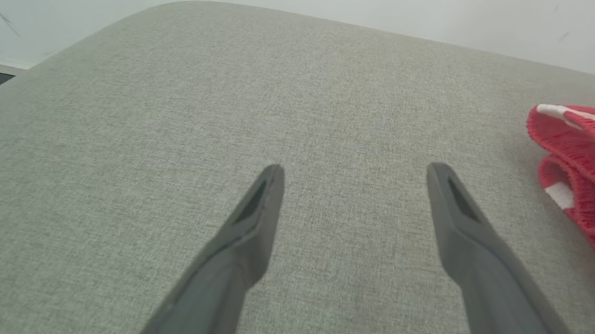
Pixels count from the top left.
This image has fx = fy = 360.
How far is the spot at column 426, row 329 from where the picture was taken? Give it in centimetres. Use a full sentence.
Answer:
Along the camera's viewing axis, the spot at column 426, row 329 is 15.7 cm out.
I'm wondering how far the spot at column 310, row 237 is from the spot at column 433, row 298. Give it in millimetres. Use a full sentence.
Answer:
The straight-line distance between the spot at column 433, row 298 and the spot at column 310, row 237 is 70 mm.
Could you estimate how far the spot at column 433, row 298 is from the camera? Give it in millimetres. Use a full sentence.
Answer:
The spot at column 433, row 298 has a depth from the camera of 166 mm.
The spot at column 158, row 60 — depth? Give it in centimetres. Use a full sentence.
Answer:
The camera sees the spot at column 158, row 60 at a depth of 32.4 cm.
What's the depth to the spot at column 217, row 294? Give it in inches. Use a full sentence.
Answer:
In this image, the depth of the spot at column 217, row 294 is roughly 2.8 in.
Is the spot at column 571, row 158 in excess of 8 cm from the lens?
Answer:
Yes
